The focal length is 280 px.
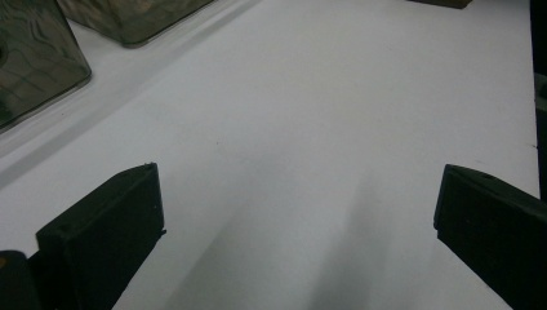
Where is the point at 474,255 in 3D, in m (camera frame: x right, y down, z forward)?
(0.049, 0.024, 0.068)

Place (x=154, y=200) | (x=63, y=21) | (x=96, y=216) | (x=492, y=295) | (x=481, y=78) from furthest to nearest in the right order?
(x=481, y=78) → (x=63, y=21) → (x=492, y=295) → (x=154, y=200) → (x=96, y=216)

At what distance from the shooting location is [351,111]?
0.594ft

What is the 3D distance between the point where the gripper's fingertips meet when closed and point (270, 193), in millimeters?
31

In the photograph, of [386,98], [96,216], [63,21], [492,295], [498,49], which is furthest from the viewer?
[498,49]

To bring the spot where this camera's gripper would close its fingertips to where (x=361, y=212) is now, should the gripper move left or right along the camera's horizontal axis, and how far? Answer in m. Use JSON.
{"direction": "right", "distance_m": 0.034}

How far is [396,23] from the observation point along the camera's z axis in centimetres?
25.6

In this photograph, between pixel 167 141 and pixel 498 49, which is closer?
pixel 167 141

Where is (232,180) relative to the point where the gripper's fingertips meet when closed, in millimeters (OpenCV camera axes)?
(-30, 5, 29)

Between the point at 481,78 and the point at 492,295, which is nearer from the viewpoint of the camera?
the point at 492,295

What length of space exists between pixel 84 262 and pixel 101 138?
112 mm

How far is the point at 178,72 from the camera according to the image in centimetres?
18.8

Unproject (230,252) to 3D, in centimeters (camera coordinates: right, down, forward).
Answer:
(-1.9, 4.2, 12.1)

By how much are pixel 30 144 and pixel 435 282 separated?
8.17 inches

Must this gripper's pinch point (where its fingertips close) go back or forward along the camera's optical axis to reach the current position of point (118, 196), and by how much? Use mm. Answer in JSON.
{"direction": "back", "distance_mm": 46}

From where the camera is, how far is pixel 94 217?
6.0 centimetres

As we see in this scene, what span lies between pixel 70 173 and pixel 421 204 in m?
0.18

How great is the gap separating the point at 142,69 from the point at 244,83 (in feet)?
0.23

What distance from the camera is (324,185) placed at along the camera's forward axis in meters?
0.15

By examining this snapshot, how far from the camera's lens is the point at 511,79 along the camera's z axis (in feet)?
0.71

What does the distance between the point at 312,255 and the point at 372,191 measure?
1.88 inches

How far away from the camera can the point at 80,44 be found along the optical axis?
0.20 m

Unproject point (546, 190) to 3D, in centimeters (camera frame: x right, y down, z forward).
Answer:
(15.3, 2.0, 15.7)

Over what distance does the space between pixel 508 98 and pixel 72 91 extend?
296 millimetres

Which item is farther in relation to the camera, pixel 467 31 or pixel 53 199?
pixel 467 31

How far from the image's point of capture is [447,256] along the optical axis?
5.07 inches

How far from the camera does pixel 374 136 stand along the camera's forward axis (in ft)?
0.56
